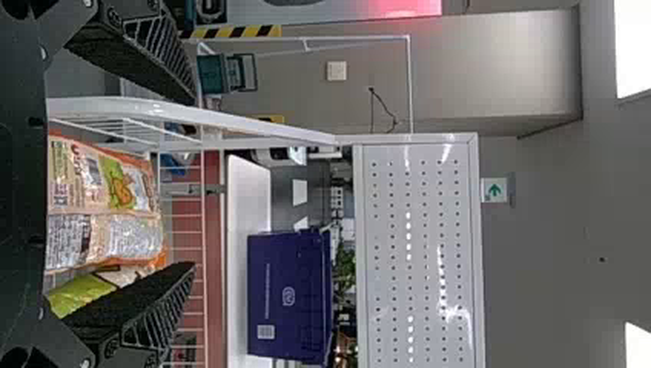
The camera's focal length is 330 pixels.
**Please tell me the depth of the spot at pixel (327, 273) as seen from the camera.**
About 5.0 ft from the camera.

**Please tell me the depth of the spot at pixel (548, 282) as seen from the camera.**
About 8.1 ft from the camera.

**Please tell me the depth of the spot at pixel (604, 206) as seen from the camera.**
About 6.3 ft from the camera.

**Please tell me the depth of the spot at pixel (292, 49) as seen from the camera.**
About 7.4 ft from the camera.

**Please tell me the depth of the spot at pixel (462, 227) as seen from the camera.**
About 1.7 ft from the camera.

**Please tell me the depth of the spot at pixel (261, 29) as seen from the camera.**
About 7.5 ft from the camera.

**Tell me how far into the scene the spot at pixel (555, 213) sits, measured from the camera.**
Estimated at 7.8 ft.

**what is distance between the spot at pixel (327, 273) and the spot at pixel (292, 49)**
I get 5.0 ft.

